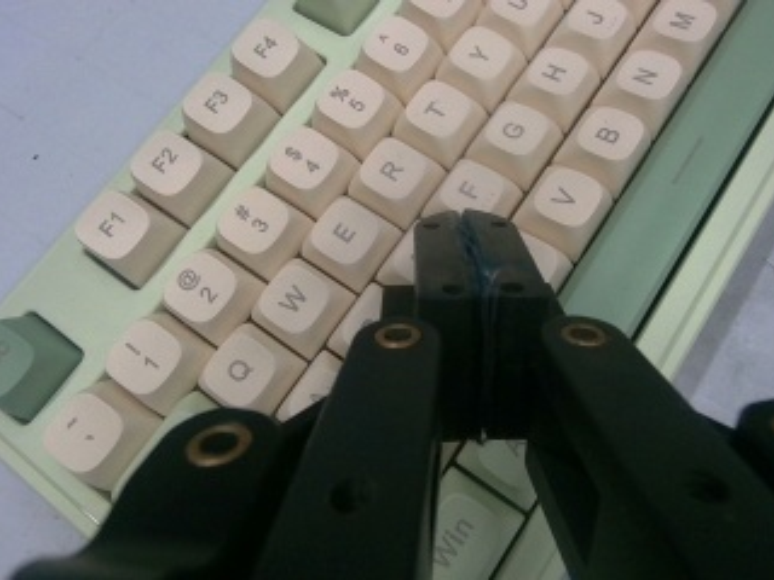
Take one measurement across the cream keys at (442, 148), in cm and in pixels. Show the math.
Actual span ≈ 18.0 cm
Opposite edges: (47, 320), (723, 27)
Span in the image = √((723 - 47)² + (320 - 27)²) = 737 px
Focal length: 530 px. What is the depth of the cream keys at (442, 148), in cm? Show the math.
Depth = focal length · actual span / span in the image = 530 · 18.0 / 737 = 12.9 cm
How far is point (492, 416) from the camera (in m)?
0.09
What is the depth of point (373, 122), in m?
0.13
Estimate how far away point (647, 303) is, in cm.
11.2
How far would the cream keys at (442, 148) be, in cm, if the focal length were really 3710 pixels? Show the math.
Depth = focal length · actual span / span in the image = 3710 · 18.0 / 737 = 90.6 cm
